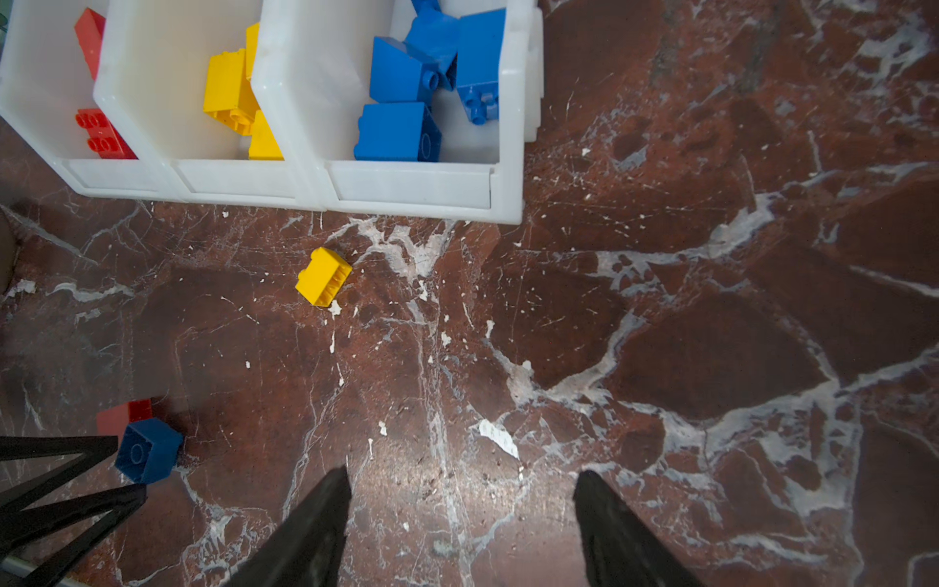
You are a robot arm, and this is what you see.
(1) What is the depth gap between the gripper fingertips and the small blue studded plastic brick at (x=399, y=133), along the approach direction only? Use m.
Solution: about 0.14 m
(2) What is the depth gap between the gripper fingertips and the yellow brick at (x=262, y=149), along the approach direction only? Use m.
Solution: about 0.17 m
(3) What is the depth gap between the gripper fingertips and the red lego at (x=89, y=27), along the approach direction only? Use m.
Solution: about 0.23 m
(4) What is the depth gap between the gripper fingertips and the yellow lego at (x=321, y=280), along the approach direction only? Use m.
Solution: about 0.14 m
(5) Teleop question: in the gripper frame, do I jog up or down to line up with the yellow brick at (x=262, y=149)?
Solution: up
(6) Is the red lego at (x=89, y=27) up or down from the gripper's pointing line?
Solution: up
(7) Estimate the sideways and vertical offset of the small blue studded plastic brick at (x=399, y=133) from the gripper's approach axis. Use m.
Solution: left: 0.03 m, up: 0.08 m
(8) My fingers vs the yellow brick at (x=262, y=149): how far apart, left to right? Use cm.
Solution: left: 12 cm
